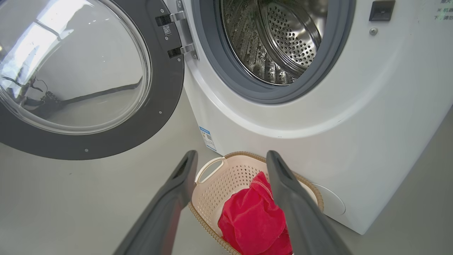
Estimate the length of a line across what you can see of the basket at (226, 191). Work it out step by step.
Real size ~ 23.5 cm
Edge pixels: (210, 234), (242, 151)
Size in the image = sqrt((242 - 210)**2 + (234 - 151)**2) = 89 px
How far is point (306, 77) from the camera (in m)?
0.303
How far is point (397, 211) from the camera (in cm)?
43.3
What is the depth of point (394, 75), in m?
0.207
